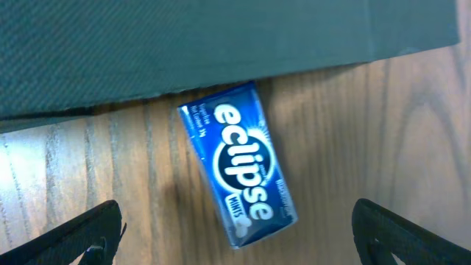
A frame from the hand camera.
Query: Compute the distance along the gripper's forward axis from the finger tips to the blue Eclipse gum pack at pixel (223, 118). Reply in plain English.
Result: About 1.3 inches along the axis.
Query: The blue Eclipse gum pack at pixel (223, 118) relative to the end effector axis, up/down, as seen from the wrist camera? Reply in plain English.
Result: It's 1.2 inches up.
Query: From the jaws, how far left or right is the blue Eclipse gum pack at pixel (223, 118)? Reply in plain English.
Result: 0.2 inches left or so.
